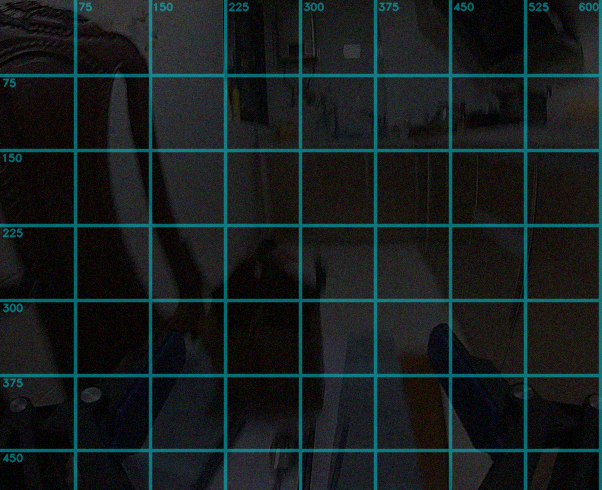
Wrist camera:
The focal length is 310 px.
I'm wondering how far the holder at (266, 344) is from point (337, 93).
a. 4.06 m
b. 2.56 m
b

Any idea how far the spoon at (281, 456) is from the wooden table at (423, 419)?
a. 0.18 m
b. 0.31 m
a

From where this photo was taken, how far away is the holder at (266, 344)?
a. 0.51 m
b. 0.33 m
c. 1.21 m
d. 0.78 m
b

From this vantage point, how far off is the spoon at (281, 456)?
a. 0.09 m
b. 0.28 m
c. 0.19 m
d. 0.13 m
b

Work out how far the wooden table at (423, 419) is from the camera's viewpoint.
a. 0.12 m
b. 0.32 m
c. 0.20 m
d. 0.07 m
b

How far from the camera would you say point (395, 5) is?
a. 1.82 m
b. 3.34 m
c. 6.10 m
a

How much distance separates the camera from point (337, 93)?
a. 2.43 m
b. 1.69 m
a

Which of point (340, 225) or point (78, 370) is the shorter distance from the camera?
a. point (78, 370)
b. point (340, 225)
a

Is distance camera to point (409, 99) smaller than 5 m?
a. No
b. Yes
b

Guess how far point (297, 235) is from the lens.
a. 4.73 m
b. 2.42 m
b

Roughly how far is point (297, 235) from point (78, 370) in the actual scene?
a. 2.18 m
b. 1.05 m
a

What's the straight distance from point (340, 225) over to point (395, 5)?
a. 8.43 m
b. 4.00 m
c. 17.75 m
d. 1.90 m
d

